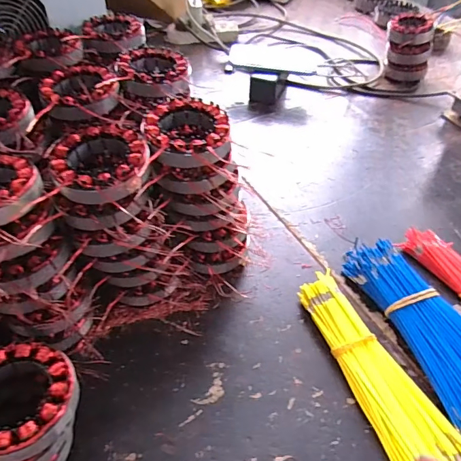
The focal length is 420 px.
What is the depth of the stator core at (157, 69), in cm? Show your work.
Opposite edges: (114, 70), (191, 70)
Actual size: about 9.4 cm
Size in the image = 191 - 114 = 77 px
Distance from the camera = focal length * actual size / size in the image = 420 * 9.4 / 77 = 51.3 cm
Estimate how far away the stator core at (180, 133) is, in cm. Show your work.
Opposite edges: (141, 128), (230, 128)
Actual size: about 8.9 cm
Size in the image = 230 - 141 = 89 px
Distance from the camera = focal length * actual size / size in the image = 420 * 8.9 / 89 = 42.0 cm
